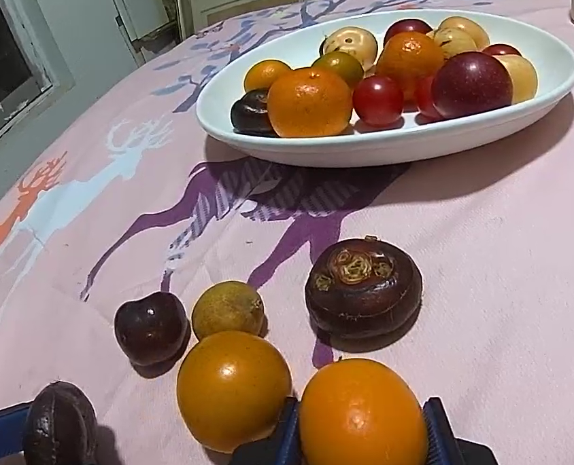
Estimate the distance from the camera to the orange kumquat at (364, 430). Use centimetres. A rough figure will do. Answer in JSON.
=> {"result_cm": 9}
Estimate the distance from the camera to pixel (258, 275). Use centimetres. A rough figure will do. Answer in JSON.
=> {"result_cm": 19}
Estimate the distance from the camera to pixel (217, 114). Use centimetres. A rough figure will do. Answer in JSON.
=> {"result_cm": 27}
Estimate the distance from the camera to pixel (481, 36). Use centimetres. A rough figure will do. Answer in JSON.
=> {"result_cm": 26}
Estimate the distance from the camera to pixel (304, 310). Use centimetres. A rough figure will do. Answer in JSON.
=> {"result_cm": 16}
